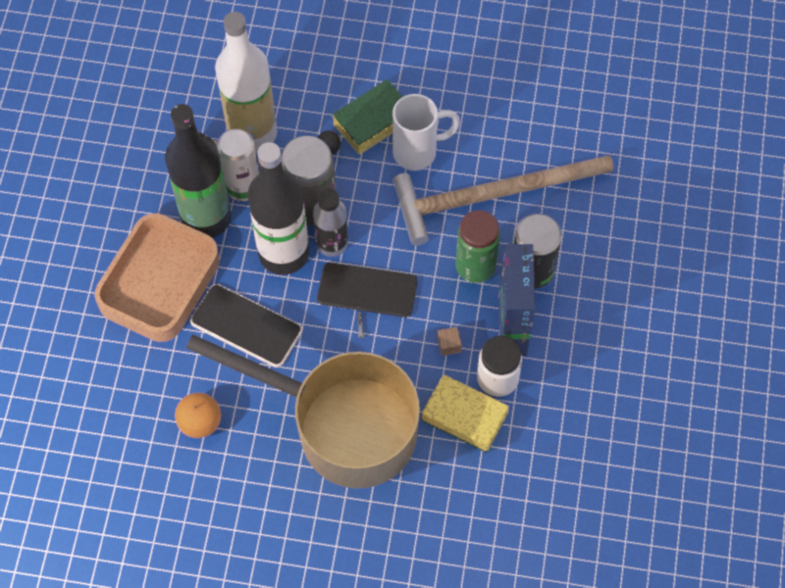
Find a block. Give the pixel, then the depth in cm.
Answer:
(449, 341), 234.4 cm

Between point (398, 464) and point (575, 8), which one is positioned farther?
point (575, 8)

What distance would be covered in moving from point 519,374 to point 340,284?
30.1cm

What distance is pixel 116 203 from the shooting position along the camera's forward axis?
247.3 cm

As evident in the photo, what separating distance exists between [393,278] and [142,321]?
0.373 metres

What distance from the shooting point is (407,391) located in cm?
228.5

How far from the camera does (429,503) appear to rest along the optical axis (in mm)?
2274

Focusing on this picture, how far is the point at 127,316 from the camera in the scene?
7.728ft

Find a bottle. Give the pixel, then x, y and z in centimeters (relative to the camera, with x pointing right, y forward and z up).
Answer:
(196, 175), at (-27.3, 227.6, 16.5)

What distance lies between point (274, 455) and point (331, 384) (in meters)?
0.130

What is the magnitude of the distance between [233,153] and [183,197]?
96 mm

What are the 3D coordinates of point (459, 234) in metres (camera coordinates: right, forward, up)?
(0.096, 2.324, 0.084)

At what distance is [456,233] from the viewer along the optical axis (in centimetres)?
244.9

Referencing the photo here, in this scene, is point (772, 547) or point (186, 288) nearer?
point (772, 547)

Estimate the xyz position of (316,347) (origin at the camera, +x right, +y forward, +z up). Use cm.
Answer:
(-11.0, 237.3, -7.8)

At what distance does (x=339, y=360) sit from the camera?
2274 millimetres

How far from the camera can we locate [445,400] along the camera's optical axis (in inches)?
90.74

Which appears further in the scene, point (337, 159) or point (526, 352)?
point (337, 159)

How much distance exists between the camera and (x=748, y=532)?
225.4 centimetres
